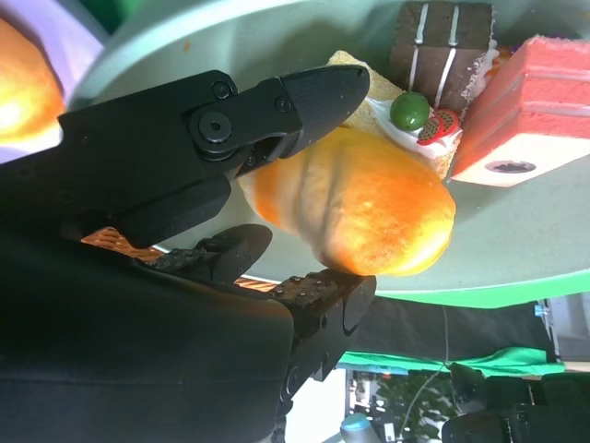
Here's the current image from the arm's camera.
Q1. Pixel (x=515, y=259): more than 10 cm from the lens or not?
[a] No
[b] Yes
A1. [b] Yes

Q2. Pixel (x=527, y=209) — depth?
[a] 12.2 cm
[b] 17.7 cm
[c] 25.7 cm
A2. [b] 17.7 cm

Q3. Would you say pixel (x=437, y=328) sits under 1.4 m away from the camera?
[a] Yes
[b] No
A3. [a] Yes

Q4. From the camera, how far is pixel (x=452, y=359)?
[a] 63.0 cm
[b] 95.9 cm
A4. [b] 95.9 cm

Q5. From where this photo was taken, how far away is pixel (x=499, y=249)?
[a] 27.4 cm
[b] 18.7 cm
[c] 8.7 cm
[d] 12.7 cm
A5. [b] 18.7 cm

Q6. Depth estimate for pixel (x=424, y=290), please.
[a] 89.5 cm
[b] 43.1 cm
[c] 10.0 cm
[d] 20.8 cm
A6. [d] 20.8 cm

